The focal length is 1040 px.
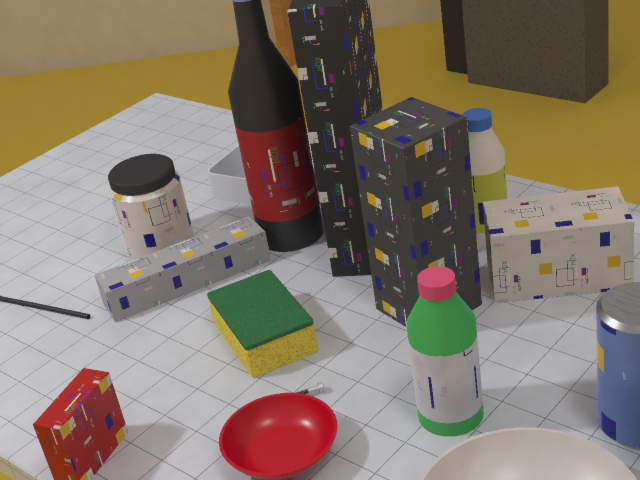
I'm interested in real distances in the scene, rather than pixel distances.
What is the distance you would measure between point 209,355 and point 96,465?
0.17 metres

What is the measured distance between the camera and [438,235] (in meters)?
0.96

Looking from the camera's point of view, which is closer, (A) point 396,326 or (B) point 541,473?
(B) point 541,473

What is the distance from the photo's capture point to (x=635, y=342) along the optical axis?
0.78 m

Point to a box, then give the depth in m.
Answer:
[330,111], 1.011 m

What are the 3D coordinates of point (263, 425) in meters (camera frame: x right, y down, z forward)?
(-0.050, 0.163, 0.918)

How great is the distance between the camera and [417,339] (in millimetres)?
840

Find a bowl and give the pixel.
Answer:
(278, 435)

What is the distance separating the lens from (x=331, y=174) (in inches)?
41.26

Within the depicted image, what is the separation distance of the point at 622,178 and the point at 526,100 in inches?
23.22

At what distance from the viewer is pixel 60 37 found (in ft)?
13.47

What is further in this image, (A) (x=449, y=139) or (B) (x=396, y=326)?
(B) (x=396, y=326)

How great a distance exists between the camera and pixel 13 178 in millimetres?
1443

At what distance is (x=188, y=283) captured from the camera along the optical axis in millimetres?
1124

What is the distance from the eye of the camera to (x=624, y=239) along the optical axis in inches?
38.95

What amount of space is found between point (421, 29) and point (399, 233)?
312.7cm

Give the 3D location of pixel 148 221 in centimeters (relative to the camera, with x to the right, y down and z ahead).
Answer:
(-19.0, -2.0, 115.5)

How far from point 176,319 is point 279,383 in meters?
0.17

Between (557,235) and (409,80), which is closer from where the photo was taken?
(557,235)
